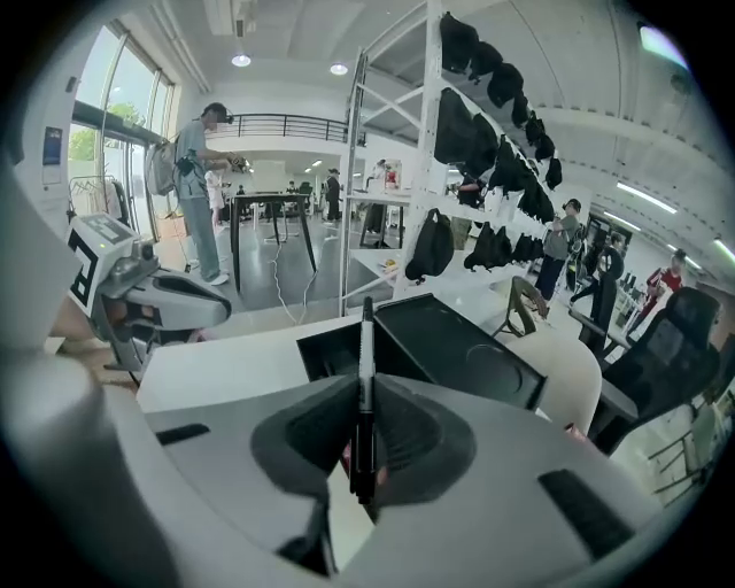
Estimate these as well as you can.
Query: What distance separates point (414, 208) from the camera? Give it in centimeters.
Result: Approximately 50.5 centimeters
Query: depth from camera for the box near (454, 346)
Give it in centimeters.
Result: Approximately 21.9 centimeters
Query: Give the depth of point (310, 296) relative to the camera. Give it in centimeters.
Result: Approximately 131.1 centimeters
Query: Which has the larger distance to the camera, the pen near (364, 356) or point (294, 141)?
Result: Point (294, 141)
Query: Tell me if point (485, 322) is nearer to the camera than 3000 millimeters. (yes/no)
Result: Yes
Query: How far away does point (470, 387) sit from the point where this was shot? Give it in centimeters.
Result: Approximately 16.2 centimeters
